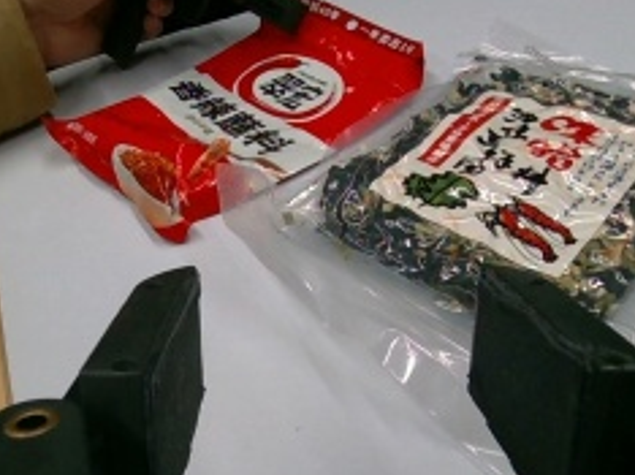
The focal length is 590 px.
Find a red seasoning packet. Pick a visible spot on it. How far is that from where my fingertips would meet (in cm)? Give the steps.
Where the fingertips would meet: at (333, 303), depth ≈ 11.2 cm
Red seasoning packet: at (289, 93), depth ≈ 39.4 cm
Forward = object depth - fingertip depth = 39.4 - 11.2 = 28.2 cm
Right of the fingertips ≈ -0.7 cm
Down from the fingertips ≈ -12.4 cm
Distance = sqrt(forward^2 + right^2 + down^2) = sqrt(28.2^2 + (-0.7)^2 + (-12.4)^2) = 30.8 cm
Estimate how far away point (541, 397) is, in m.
0.080
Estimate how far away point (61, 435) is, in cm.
6.4
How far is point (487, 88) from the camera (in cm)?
35.4
